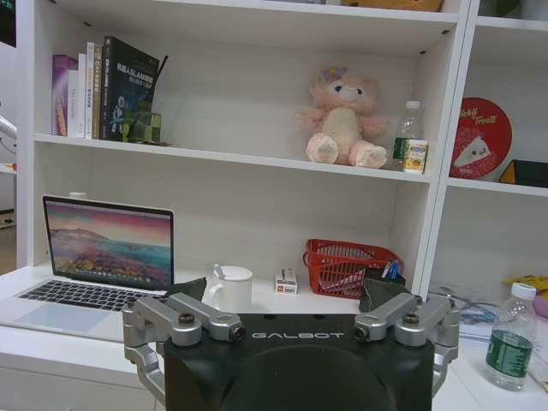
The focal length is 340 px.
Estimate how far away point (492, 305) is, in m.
0.87
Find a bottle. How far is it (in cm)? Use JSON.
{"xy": [515, 327], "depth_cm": 55.6}
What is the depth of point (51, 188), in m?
0.90
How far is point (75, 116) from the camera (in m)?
0.86
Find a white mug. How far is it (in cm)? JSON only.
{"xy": [229, 293], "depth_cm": 68.3}
